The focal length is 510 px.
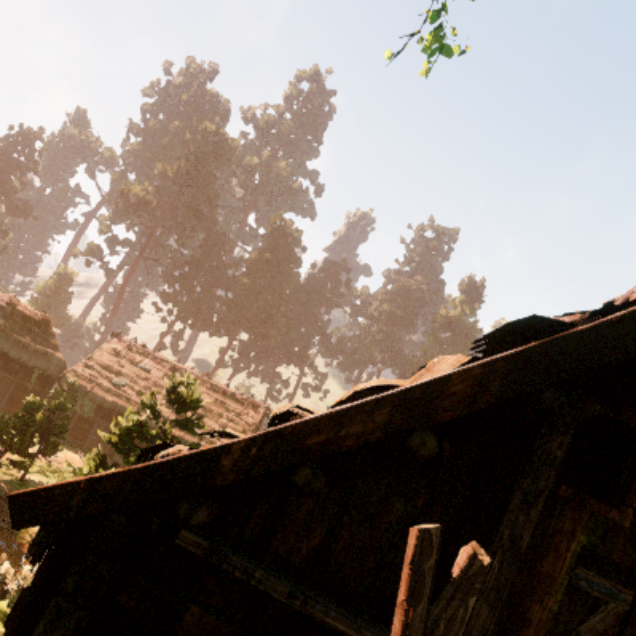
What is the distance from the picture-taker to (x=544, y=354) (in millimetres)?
4129

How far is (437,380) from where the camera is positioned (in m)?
4.03

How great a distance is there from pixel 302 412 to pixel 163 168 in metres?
64.5

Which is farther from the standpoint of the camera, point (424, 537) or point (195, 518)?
point (195, 518)

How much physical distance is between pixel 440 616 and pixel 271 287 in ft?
197

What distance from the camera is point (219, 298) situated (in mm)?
61585

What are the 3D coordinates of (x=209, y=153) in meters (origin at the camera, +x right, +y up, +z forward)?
(-13.86, 20.16, 64.30)

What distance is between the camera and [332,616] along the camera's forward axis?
3.53 metres

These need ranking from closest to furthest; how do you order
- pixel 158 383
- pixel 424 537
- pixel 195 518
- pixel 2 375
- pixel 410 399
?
pixel 424 537, pixel 195 518, pixel 410 399, pixel 2 375, pixel 158 383

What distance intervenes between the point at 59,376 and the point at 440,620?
33515mm

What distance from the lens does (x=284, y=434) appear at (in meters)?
3.84

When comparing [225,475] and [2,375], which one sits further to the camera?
[2,375]

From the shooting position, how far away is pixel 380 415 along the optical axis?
392 centimetres

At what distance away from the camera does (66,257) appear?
7549cm

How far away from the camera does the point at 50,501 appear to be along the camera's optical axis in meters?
3.58

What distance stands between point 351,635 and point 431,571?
2662 mm

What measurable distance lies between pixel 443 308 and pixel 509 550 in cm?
6807

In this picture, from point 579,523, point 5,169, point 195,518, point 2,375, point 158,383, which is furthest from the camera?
point 5,169

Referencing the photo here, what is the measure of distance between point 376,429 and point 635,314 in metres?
2.15

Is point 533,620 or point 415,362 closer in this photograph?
point 533,620

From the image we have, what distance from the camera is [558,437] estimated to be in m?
4.37

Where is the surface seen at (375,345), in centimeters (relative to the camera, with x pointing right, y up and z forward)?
(729, -396, 7053)

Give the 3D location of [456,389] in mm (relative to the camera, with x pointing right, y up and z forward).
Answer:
(1021, -563, 4013)
